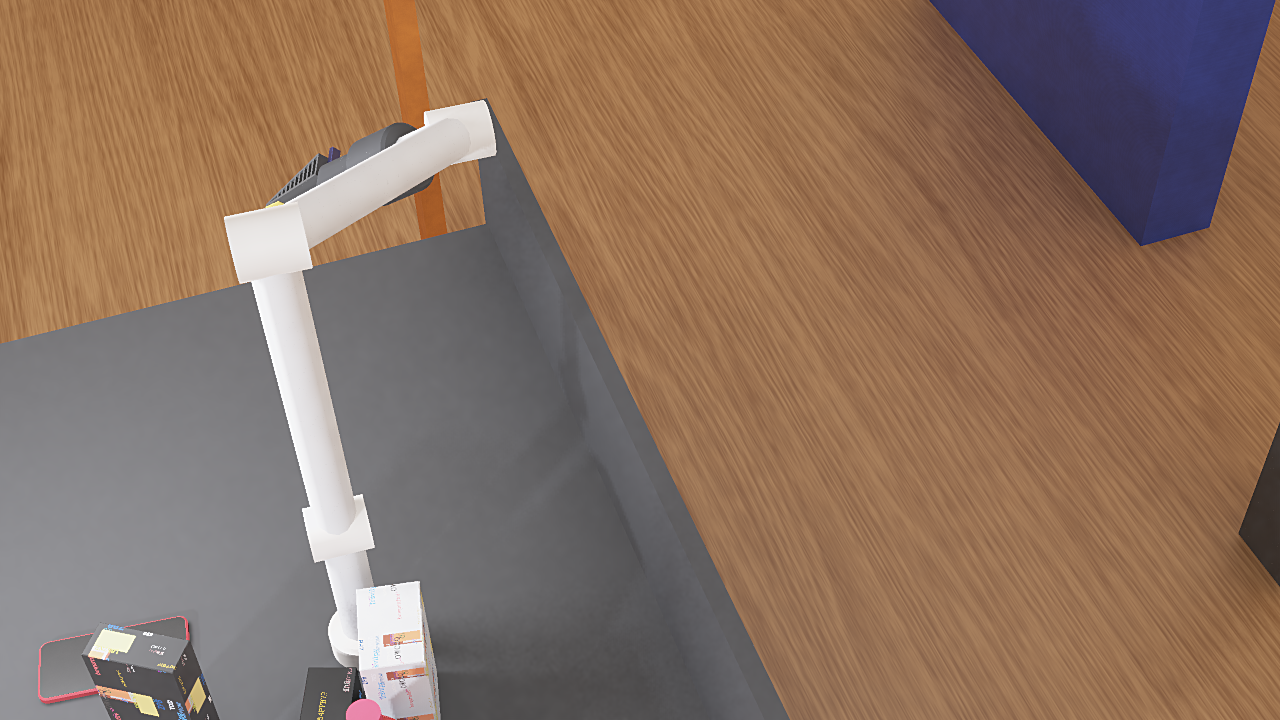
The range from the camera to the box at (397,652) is 150 centimeters.
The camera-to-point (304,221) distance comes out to 129 centimeters.
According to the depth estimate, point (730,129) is 323 centimeters from the camera.
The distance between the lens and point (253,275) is 127 centimeters.
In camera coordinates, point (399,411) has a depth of 191 centimeters.
